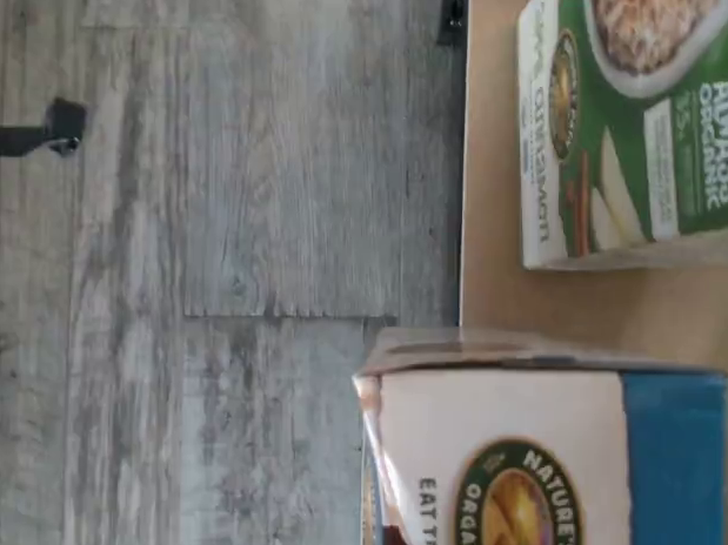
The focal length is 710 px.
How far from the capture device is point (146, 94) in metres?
0.445

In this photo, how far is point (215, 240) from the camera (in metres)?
0.439

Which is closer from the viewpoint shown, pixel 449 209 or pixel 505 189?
pixel 505 189

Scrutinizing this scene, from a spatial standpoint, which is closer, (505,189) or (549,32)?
(549,32)

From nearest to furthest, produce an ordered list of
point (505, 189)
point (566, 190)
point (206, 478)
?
point (566, 190) → point (505, 189) → point (206, 478)

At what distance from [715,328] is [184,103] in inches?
12.96

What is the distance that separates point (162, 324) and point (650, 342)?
0.915 feet

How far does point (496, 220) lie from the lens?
1.181 ft

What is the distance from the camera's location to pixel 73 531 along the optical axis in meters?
0.430

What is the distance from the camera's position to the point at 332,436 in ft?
1.416

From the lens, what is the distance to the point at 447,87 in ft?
1.459

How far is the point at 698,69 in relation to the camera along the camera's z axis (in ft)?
0.577

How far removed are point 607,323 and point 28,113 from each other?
1.193 ft

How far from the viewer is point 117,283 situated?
1.437ft

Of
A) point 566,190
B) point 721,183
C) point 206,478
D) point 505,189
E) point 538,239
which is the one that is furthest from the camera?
point 206,478

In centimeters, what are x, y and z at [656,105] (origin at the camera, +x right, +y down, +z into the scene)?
(8.2, -4.7, 19.8)

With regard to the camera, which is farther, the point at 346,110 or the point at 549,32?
the point at 346,110

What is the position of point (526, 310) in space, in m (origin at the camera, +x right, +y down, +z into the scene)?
(0.082, 0.019, 0.357)

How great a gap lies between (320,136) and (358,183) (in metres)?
0.037

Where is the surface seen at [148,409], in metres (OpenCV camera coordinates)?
(-0.130, 0.083, 0.433)

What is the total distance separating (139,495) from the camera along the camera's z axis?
0.430 meters

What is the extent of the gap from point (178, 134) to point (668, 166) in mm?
324
